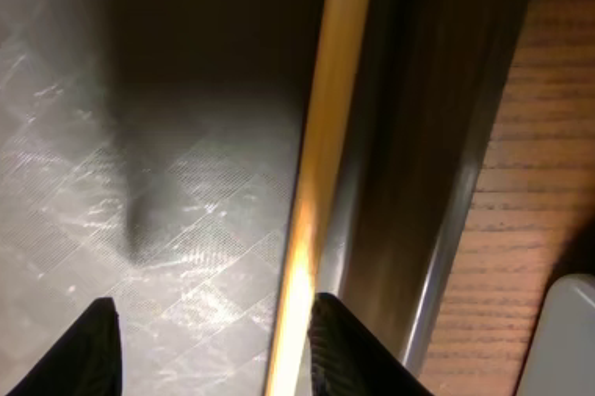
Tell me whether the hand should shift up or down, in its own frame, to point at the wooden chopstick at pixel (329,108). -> Up
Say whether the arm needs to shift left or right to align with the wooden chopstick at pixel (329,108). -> Right
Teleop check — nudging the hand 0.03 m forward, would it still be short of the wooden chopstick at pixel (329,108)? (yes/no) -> No
